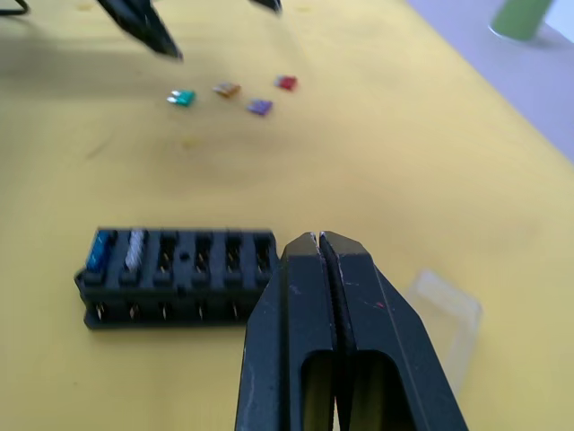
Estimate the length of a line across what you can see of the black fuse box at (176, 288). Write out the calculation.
Physical size ≈ 4.8 cm
Endpoints: (176, 230), (176, 326)
Size in pixels = 326 − 230 = 96 px
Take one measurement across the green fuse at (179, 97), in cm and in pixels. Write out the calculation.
Physical size ≈ 1.9 cm
Endpoints: (171, 96), (193, 99)
Size in pixels = √((193 − 171)² + (99 − 96)²) = 22 px
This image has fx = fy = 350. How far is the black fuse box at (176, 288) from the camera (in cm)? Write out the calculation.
Distance from the camera = focal length × physical size / size in pixels = 350 × 4.8 / 96 = 17.5 cm
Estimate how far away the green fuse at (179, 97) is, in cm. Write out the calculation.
Distance from the camera = focal length × physical size / size in pixels = 350 × 1.9 / 22 = 30.2 cm
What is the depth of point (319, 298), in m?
0.066
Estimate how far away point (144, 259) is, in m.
0.171
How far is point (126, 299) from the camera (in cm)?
16.2
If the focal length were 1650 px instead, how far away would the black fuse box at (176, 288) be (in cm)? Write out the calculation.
Distance from the camera = focal length × physical size / size in pixels = 1650 × 4.8 / 96 = 82.5 cm
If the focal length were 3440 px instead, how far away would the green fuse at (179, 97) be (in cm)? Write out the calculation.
Distance from the camera = focal length × physical size / size in pixels = 3440 × 1.9 / 22 = 297.1 cm
